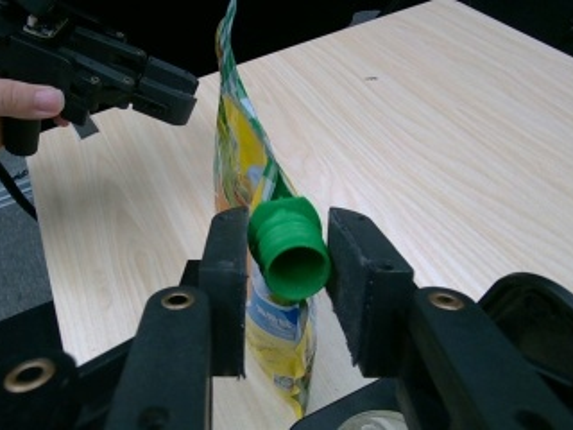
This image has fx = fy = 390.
Operator: Depth reading at the surface at (496, 126)?
Robot: Around 402 mm.
Operator: How far from the surface at (496, 126) is the surface at (154, 398)?
Robot: Around 433 mm.
Operator: If you stretched a string from the surface at (317, 154) straight to the surface at (163, 255), how long would it be?
Robot: Around 172 mm.
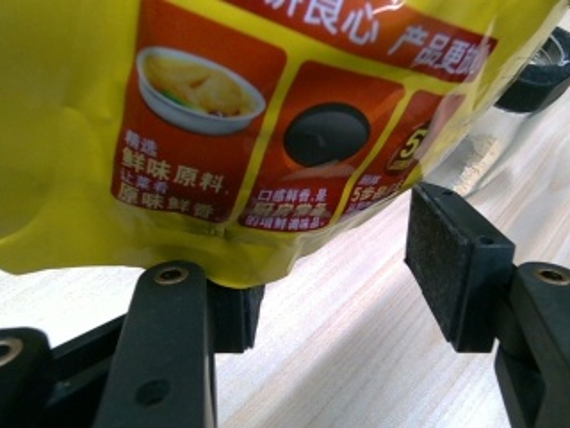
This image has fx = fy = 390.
Operator: Depth reading at the surface at (344, 295)?
Robot: Around 177 mm.
Operator: How far from the surface at (227, 275) is the surface at (319, 329)?
Robot: Around 95 mm.
Operator: If you stretched a string from the surface at (152, 241) straight to the surface at (387, 352), how long would it be?
Robot: Around 122 mm.
